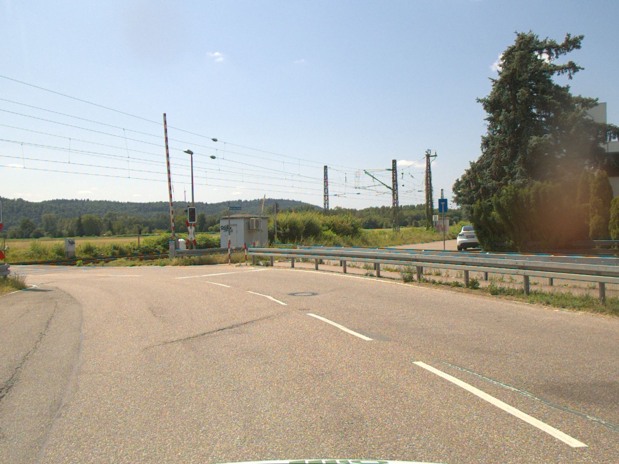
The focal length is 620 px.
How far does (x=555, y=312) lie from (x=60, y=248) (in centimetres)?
4406

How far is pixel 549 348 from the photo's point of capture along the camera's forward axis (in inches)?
318

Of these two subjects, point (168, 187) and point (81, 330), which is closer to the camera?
point (81, 330)

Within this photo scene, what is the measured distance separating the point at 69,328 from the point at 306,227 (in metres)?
31.9

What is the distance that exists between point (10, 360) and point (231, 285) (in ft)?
33.3

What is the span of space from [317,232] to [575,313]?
32505 mm

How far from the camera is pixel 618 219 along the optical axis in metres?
23.1

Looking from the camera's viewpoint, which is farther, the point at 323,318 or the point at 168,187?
the point at 168,187

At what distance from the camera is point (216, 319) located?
10.9 metres

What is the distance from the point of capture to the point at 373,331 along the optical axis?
938 centimetres

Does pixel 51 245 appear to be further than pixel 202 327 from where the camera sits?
Yes

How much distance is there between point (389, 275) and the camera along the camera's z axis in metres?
19.2

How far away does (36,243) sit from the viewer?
47047 mm

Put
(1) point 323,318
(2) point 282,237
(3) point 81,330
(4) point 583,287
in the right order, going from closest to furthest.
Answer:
(3) point 81,330 → (1) point 323,318 → (4) point 583,287 → (2) point 282,237

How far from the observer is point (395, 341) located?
28.2 feet

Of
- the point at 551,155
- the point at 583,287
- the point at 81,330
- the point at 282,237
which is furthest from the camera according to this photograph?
the point at 282,237

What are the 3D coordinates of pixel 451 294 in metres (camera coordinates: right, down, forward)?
(3.21, 1.36, 14.20)

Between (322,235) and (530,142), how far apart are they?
19.0 m

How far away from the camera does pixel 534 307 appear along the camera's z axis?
473 inches

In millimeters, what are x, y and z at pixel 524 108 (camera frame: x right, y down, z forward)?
(10288, -5614, 29893)

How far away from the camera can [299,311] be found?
12.0 m

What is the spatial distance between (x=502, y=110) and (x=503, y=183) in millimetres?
4261

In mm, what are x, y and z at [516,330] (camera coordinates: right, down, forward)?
(3093, 1411, 9378)
